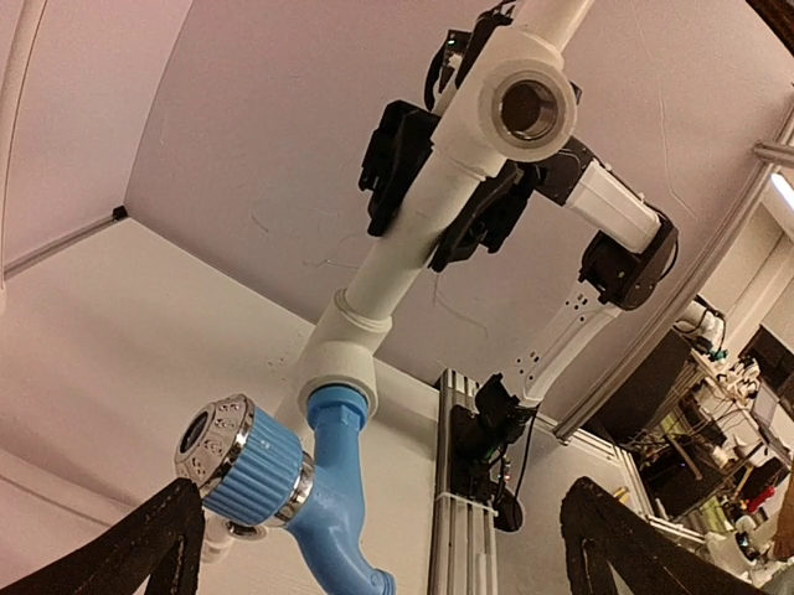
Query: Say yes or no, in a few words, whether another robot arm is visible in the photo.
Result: Yes, another arm is visible.
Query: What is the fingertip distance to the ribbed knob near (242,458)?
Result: approx. 1.8 in
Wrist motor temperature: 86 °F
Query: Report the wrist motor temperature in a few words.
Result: It is 86 °F.
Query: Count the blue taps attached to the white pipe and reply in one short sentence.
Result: There is one blue tap.
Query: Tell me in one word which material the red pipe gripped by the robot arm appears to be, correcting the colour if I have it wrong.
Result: White
